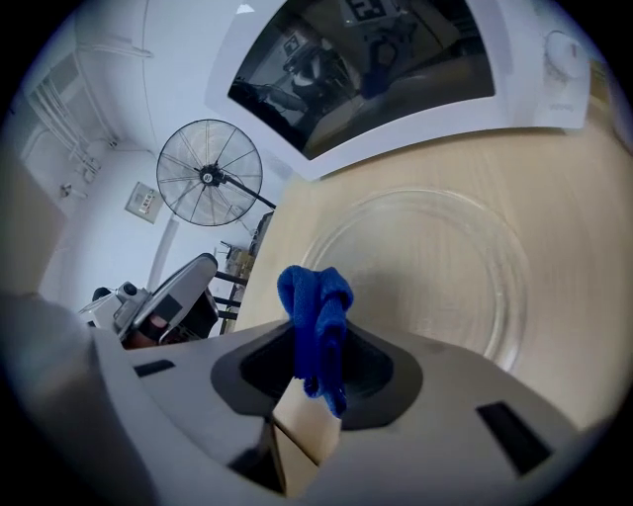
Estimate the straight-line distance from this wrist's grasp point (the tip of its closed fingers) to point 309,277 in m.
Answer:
0.03

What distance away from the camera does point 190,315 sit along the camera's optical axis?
14.8 centimetres

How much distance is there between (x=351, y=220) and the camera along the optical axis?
19.4 centimetres

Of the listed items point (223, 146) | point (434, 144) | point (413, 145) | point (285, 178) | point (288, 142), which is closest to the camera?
point (434, 144)

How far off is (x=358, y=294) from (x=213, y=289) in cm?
290.6

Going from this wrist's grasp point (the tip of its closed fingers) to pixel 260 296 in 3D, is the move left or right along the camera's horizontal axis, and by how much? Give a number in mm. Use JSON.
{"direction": "left", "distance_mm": 111}

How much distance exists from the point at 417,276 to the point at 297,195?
319mm

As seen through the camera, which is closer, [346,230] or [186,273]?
[186,273]

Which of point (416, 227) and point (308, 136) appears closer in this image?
point (416, 227)

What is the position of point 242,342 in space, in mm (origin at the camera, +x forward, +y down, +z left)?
(66, 47, 39)

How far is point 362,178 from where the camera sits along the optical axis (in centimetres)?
21.3

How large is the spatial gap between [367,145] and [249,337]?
245 mm

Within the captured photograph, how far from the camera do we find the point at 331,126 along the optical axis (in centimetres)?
16.5

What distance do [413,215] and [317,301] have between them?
0.415 feet

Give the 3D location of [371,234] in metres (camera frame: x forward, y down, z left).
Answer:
(0.165, -0.019, -0.061)

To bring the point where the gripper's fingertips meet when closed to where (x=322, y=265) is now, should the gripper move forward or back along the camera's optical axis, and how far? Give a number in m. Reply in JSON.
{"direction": "forward", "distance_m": 0.093}

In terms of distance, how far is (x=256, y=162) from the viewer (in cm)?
105.4

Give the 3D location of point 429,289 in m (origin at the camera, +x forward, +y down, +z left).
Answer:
(0.105, 0.031, -0.092)

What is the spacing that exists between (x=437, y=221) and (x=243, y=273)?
98.67 inches

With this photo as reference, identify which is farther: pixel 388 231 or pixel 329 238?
pixel 329 238

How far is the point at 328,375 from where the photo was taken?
0.08 metres

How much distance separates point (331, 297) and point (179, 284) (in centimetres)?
13.7

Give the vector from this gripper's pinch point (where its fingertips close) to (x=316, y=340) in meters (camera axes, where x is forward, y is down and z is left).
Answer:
(-0.020, 0.004, -0.006)

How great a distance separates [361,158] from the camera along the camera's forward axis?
0.20 metres

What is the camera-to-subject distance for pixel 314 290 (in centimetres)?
10.4

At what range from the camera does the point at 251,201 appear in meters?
1.25

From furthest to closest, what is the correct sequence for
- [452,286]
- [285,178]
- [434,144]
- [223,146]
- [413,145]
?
[285,178], [223,146], [413,145], [434,144], [452,286]
